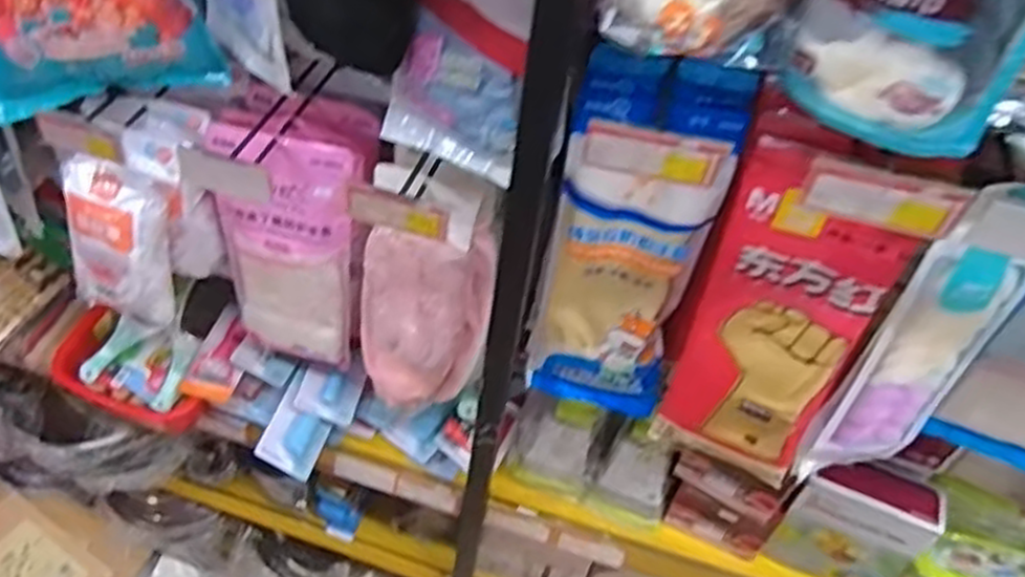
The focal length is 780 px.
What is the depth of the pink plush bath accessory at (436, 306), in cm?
90.6
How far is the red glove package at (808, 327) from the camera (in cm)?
71.5
